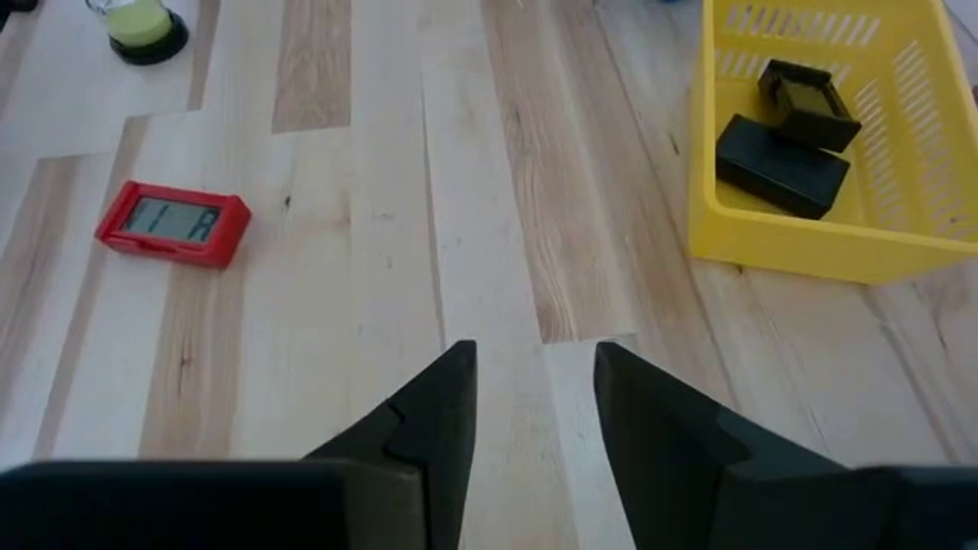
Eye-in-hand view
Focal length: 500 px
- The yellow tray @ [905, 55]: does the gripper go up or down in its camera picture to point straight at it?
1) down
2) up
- 2
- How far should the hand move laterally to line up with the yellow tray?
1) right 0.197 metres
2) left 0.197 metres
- 1
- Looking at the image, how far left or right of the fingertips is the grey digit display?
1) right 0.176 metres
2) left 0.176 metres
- 2
